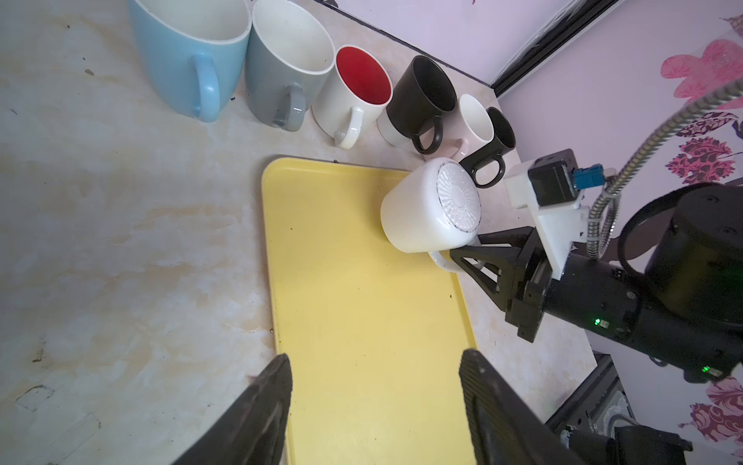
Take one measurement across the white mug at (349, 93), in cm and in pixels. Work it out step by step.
Physical size: about 11.1 cm
Edges: (323, 130), (376, 59)
Size in pixels = sqrt((376 - 323)^2 + (130 - 59)^2) = 89 px
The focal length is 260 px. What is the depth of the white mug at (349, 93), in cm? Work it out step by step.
Depth = focal length * physical size / size in pixels = 260 * 11.1 / 89 = 32.4 cm
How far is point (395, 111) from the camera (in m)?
0.38
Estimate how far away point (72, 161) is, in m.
0.21
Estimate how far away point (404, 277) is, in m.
0.35
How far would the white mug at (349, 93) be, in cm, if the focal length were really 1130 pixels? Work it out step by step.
Depth = focal length * physical size / size in pixels = 1130 * 11.1 / 89 = 140.9 cm
